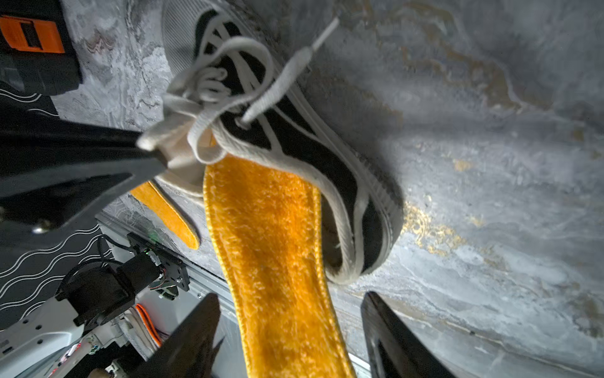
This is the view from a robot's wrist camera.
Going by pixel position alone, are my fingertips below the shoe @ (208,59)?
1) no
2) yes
2
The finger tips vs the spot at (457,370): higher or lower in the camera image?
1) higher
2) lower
1
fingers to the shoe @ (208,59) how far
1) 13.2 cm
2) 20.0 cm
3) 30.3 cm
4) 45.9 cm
1
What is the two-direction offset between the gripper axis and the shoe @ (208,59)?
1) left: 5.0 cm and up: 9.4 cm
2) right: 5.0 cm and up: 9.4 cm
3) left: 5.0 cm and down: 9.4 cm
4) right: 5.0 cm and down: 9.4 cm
1
